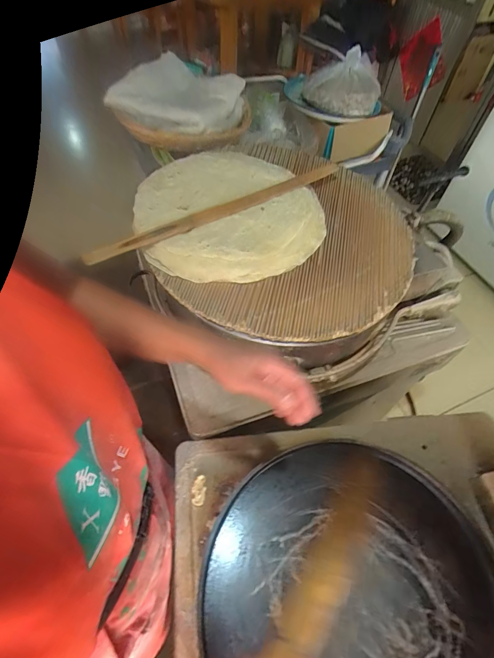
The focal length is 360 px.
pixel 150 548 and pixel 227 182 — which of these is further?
pixel 227 182

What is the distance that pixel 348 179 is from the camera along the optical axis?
96.2 cm

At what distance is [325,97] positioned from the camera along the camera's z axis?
1.18 meters

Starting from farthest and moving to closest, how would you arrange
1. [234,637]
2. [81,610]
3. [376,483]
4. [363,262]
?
[363,262] > [376,483] > [234,637] > [81,610]

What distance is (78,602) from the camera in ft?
0.74

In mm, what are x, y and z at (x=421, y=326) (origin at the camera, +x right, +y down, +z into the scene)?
(485, -7, 986)

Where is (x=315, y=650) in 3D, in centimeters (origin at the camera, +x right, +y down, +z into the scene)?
(8.2, 38.8, 42.8)

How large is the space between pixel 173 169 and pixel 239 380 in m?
0.68

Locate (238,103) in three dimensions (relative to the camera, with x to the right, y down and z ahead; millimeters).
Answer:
(-30, -767, 1207)

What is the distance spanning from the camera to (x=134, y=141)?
1203 mm

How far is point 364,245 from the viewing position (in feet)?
2.76

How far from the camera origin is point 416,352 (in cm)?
94.6

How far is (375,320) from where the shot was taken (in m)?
0.71

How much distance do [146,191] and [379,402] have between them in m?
0.97

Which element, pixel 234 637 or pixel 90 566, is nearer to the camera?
pixel 90 566

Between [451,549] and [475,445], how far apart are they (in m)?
0.24

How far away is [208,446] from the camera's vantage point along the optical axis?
2.575 feet

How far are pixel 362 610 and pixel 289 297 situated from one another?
1.882ft

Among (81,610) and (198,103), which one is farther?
(198,103)

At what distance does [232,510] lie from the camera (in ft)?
2.23

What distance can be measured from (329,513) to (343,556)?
0.470ft

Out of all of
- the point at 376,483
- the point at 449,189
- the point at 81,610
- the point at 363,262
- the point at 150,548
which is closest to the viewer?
the point at 81,610

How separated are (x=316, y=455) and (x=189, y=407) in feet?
0.99
